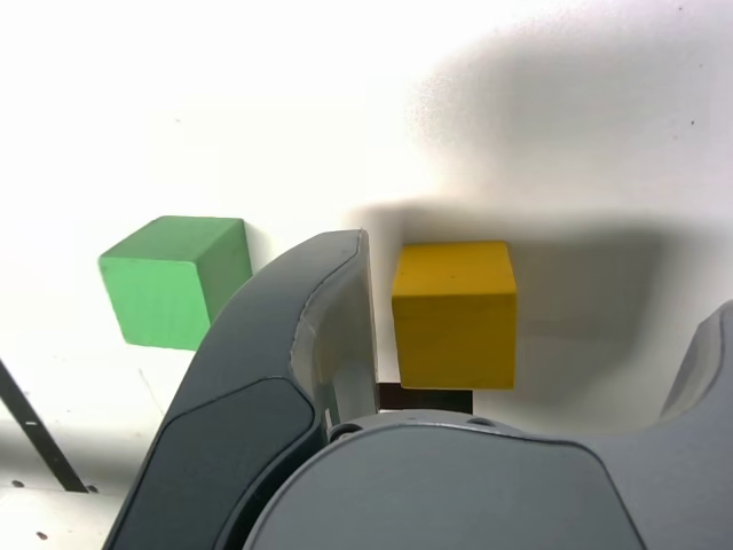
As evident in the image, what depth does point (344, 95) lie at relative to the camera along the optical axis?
156mm

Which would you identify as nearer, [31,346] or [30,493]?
[31,346]

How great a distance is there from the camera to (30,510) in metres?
0.342

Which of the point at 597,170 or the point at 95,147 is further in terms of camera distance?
the point at 95,147

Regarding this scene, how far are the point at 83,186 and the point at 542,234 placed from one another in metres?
0.192

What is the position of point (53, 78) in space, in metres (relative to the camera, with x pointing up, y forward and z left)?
(0.076, 0.171, 0.120)

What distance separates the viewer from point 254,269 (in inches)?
7.82

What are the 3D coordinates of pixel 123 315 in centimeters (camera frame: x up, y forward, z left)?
(-1.5, 17.0, 9.2)

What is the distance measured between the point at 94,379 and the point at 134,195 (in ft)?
0.415

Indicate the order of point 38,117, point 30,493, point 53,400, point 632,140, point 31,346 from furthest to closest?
point 30,493
point 53,400
point 31,346
point 38,117
point 632,140

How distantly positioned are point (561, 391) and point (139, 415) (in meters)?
0.233

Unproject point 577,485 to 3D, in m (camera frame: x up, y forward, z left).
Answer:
(-0.024, 0.052, -0.025)

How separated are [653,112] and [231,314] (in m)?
0.144

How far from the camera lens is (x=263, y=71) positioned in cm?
15.7

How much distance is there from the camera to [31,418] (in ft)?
0.929

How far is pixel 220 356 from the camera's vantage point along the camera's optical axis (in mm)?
81

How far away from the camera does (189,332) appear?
16.9 centimetres

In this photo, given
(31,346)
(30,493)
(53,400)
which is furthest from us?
(30,493)

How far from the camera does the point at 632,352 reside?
0.612 feet

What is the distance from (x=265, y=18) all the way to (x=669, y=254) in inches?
6.56

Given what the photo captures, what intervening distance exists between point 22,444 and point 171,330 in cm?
22.4

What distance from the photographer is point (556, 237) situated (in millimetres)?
168
